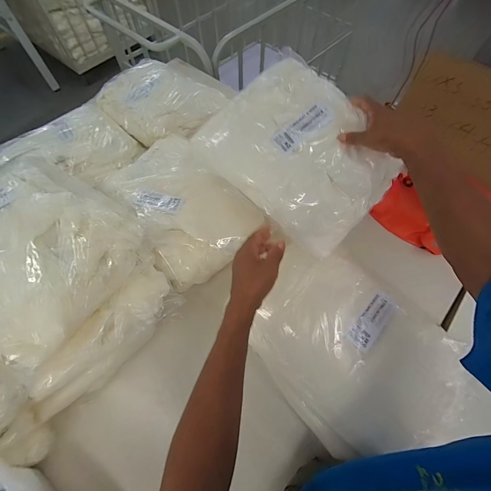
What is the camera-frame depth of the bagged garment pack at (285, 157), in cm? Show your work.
Opposite edges: (239, 92), (367, 213)
Physical span parallel to the image plane ≈ 35.2 cm
Span in the image = √((367 - 239)² + (213 - 92)²) = 176 px
Focal length ≈ 260 px
Depth = focal length × physical span / span in the image = 260 × 35.2 / 176 = 52.0 cm
